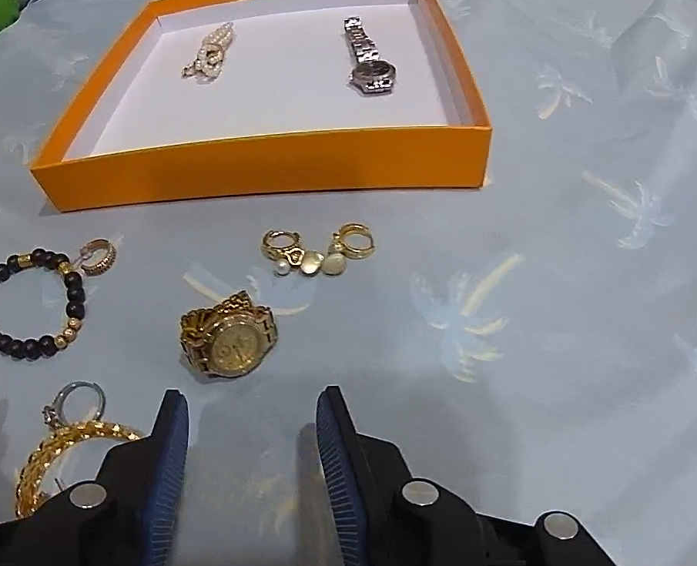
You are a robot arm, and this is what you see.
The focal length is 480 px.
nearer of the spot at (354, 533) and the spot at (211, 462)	spot at (354, 533)
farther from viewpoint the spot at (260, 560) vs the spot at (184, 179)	spot at (184, 179)
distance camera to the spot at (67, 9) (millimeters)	385
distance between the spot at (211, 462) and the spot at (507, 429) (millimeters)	93
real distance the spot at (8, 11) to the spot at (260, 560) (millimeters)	690
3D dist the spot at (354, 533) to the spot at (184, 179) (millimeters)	163
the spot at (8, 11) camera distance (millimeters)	439
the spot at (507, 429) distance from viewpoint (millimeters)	138
